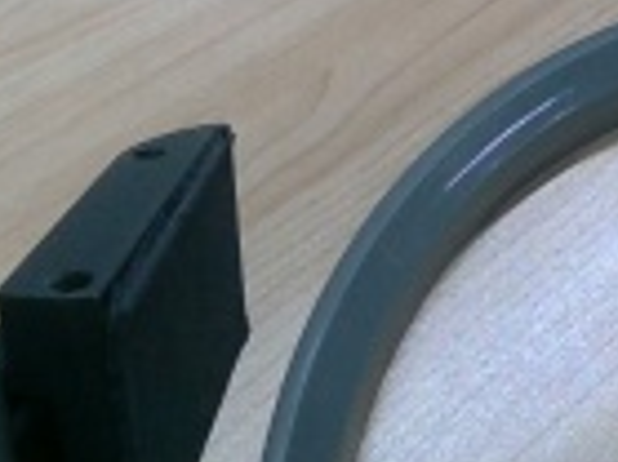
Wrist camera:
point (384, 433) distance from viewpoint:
18.9 cm
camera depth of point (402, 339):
19.7 cm
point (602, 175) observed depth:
21.0 cm
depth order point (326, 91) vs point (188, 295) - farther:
Point (326, 91)
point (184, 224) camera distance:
9.5 cm
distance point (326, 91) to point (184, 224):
14.3 cm
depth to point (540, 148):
20.6 cm
